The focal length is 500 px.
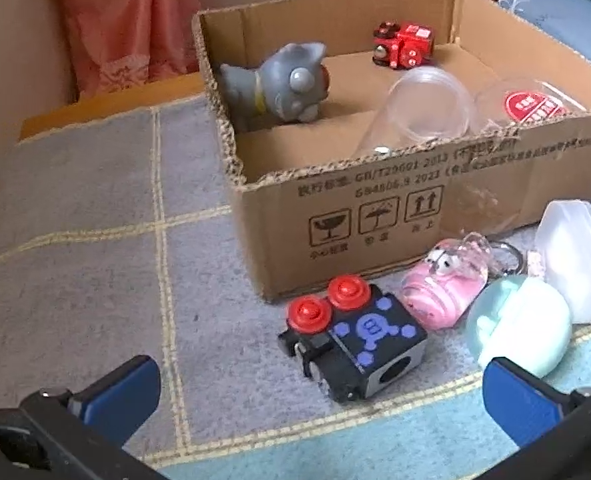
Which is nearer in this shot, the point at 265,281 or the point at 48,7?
the point at 265,281

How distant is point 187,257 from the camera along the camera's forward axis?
28.0cm

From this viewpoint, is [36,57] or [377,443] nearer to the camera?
[377,443]

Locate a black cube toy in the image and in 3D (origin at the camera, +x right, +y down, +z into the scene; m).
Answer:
(361, 343), at (0.028, 0.043, 0.204)

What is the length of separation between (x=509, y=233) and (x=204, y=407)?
0.197 metres

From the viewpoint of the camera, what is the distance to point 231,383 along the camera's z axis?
0.732 ft

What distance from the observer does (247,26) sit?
391mm

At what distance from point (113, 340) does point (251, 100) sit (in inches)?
6.84

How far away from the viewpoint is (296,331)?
214 mm

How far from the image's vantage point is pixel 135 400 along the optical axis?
0.407 ft

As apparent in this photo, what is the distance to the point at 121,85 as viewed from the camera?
748 millimetres

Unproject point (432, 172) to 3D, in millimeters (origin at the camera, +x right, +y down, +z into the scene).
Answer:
(63, -31, 222)

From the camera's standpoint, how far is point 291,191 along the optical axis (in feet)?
0.677

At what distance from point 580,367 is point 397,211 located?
0.403ft

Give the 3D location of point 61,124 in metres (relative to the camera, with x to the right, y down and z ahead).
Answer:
(-0.209, -0.103, 0.400)

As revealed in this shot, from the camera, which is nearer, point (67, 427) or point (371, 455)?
point (67, 427)

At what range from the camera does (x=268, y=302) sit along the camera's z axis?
25.5 centimetres

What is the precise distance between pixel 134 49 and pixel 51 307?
2.022 ft
